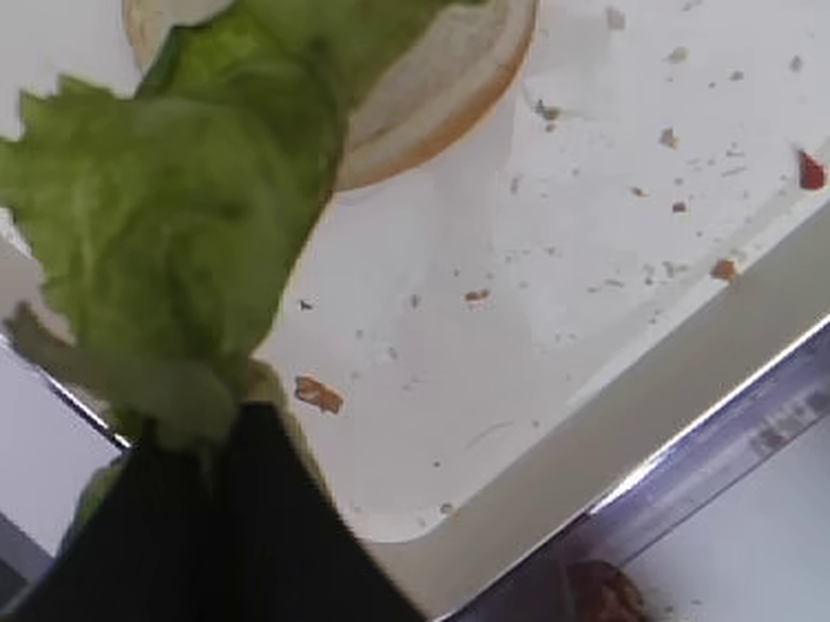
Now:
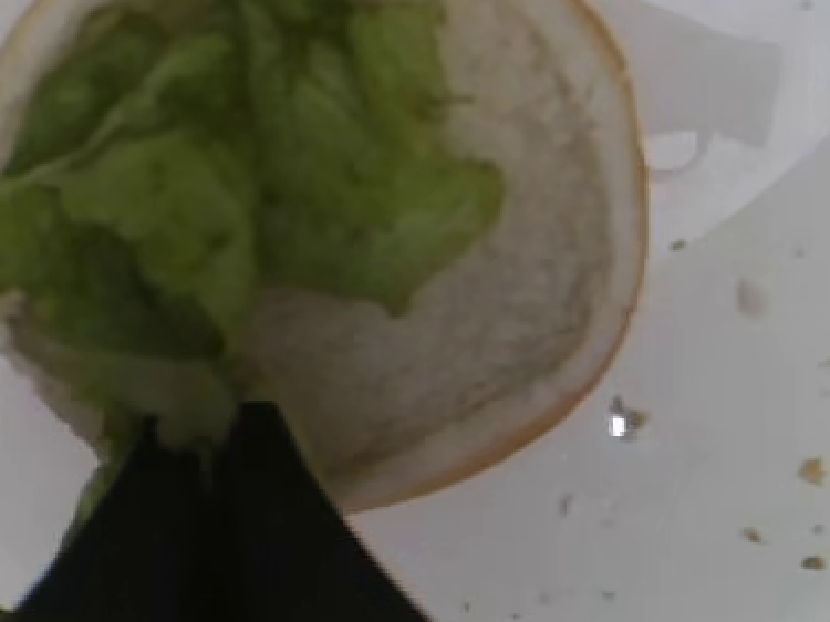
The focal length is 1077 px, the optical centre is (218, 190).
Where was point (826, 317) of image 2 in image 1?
[661, 27]
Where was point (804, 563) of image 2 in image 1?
[673, 208]
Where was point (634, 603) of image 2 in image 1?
[566, 255]
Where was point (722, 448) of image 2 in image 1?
[610, 128]
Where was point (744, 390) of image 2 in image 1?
[618, 84]
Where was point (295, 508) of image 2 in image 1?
on the gripper
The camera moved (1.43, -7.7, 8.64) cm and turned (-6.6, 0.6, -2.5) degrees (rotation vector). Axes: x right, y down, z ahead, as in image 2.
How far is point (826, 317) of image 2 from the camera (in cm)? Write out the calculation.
In image 1: (661, 27)
Lens distortion: small
With the camera's turn undone = (661, 27) rotated by (6.6, -0.6, 2.5) degrees = (668, -82)
Shift in y = -82 - 317 = -399 px
Pixels from centre = -82 - 190 = -272 px
Depth = (focal length * move down - pixels from centre * move ahead) / shift = (1077 * (-7.7) - (-272) * 8.64) / (-399) = (-8292.9 - (-2350.08)) / (-399) = -5942.82 / (-399) = 14.9 cm
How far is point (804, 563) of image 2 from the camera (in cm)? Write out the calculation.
In image 1: (673, 208)
Lens distortion: small
With the camera's turn undone = (673, 208) rotated by (6.6, -0.6, 2.5) degrees = (663, 103)
Shift in y = 103 - 563 = -460 px
Pixels from centre = 103 - 190 = -87 px
Depth = (focal length * move down - pixels from centre * move ahead) / shift = (1077 * (-7.7) - (-87) * 8.64) / (-460) = (-8292.9 - (-751.68)) / (-460) = -7541.22 / (-460) = 16.4 cm
